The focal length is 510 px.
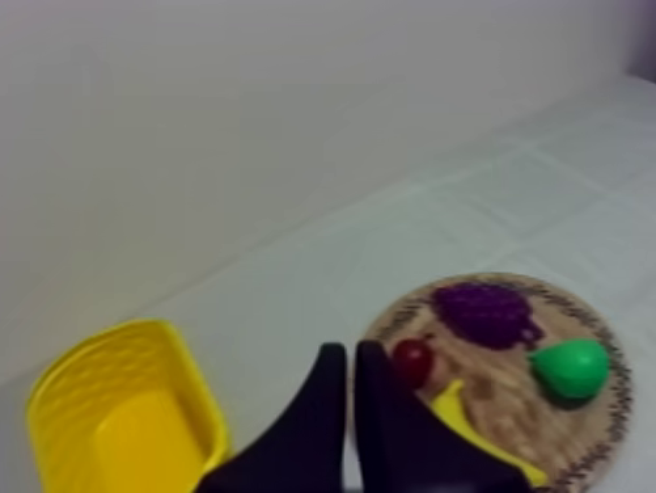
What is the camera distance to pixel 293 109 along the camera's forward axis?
0.67 metres

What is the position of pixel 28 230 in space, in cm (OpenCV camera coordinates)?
(-36.5, -2.0, 53.8)

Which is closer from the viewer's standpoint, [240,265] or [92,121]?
[92,121]

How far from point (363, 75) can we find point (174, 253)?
1.210 feet

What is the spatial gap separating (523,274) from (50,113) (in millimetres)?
628

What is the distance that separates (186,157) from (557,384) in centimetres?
51.3

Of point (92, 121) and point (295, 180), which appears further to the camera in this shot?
point (295, 180)

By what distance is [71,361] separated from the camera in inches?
19.44

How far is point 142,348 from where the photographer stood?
53.7 cm

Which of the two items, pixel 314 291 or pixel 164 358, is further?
pixel 314 291

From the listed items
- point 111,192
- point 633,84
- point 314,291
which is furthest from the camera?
point 633,84

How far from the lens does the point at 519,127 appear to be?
957mm

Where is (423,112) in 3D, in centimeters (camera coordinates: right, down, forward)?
(15.7, -22.2, 80.8)

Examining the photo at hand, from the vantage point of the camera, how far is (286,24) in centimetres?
60.2

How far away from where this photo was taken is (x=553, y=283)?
634 millimetres

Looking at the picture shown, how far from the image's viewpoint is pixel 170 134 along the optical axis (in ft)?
1.94

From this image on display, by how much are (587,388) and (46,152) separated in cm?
64.7

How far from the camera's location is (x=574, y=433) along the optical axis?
46.4 cm

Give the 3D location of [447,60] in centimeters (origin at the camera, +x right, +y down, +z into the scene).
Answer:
(19.4, -30.5, 77.8)

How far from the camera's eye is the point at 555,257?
671 millimetres

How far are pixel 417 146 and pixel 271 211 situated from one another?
27.8cm

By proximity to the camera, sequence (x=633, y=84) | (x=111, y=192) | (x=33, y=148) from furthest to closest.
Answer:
1. (x=633, y=84)
2. (x=111, y=192)
3. (x=33, y=148)

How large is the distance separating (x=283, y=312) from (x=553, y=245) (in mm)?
398
